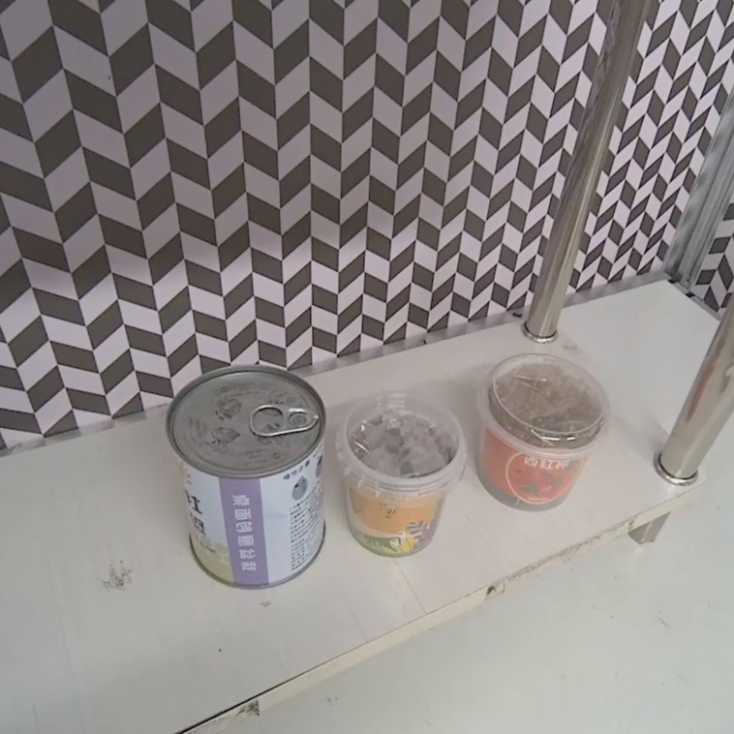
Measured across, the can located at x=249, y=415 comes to 63 mm.
